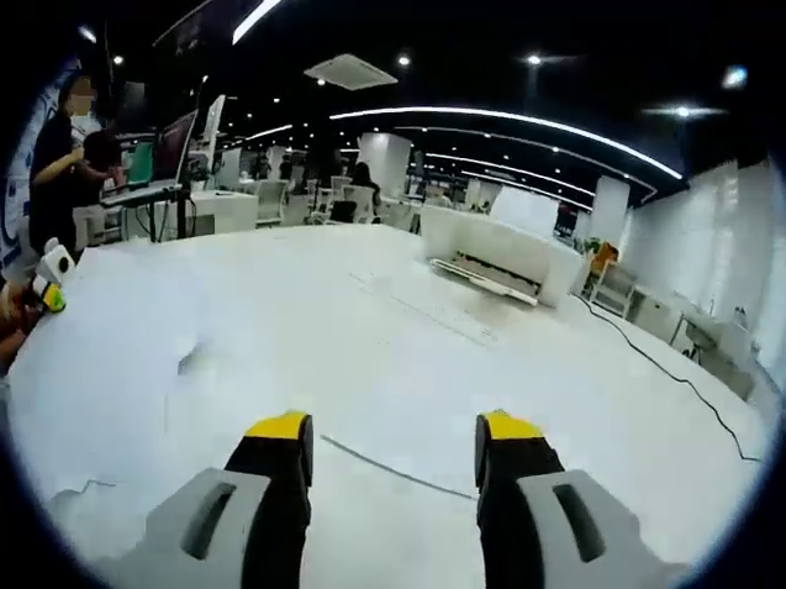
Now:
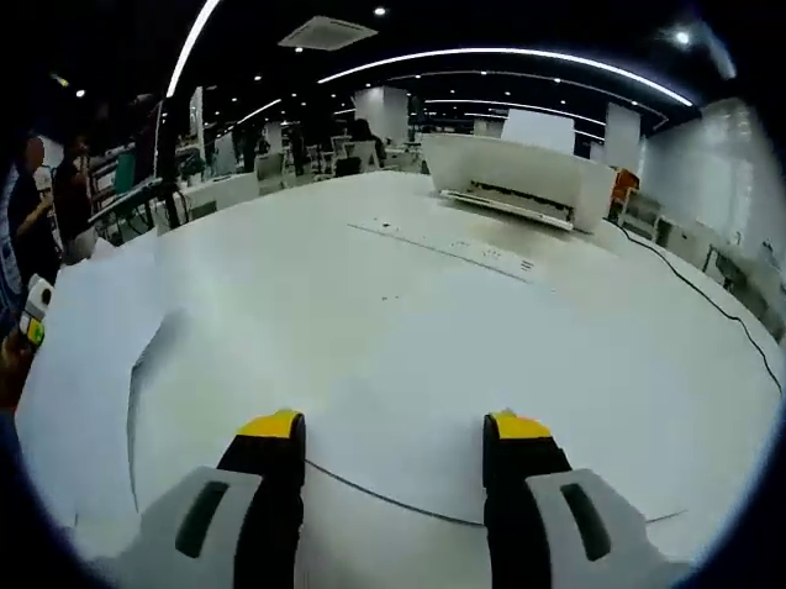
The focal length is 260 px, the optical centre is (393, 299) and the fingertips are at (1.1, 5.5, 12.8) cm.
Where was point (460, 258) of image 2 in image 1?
[439, 322]
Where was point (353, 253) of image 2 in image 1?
[353, 304]
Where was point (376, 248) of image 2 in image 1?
[370, 303]
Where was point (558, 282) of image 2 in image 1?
[518, 349]
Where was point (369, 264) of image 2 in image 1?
[366, 316]
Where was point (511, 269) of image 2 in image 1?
[479, 337]
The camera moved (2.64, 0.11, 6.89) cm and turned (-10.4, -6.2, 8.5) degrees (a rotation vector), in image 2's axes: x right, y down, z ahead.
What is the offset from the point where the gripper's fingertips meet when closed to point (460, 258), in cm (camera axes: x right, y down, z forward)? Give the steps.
Match in image 1: (439, 322)
Lens distortion: small
Corrected for the turn = (439, 322) rotated by (10.4, 6.2, -8.5) degrees = (468, 265)
Shift in x = 468 − 460 = 8 px, too small to triangulate
Estimated depth ≈ 27.9 cm
Right of the camera ≈ 7.5 cm
Down from the camera ≈ -4.5 cm
From the fingertips = (right, down, depth) − fingertips = (7.5, -4.5, 27.9) − (1.1, 5.5, 12.8) = (6.4, -10.0, 15.1) cm
Would closing now pinch that exact spot? no
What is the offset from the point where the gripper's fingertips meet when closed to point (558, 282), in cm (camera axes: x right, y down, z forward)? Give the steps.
Match in image 1: (518, 349)
Lens distortion: too large to triangulate
Estimated depth ≈ 24.0 cm
Right of the camera ≈ 17.9 cm
Down from the camera ≈ -1.9 cm
From the fingertips = (right, down, depth) − fingertips = (17.9, -1.9, 24.0) − (1.1, 5.5, 12.8) = (16.8, -7.4, 11.2) cm
Would closing now pinch that exact spot? no
